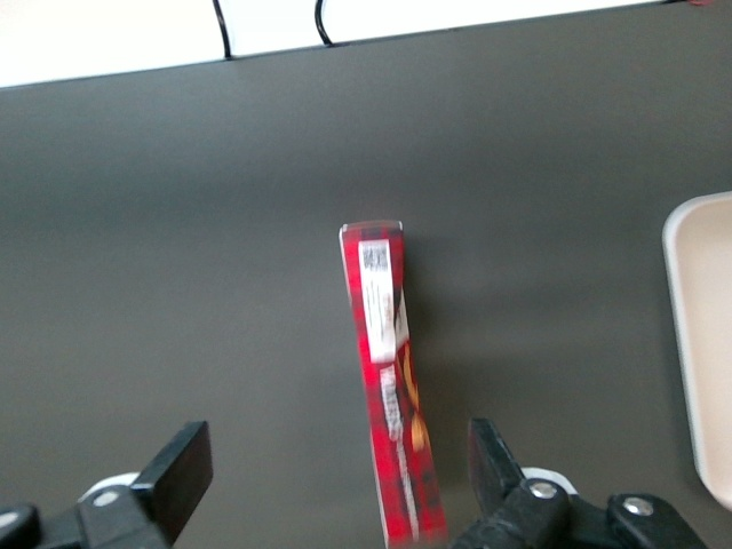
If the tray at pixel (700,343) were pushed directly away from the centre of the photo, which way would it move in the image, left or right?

Right

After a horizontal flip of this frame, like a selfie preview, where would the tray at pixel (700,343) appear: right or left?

Left

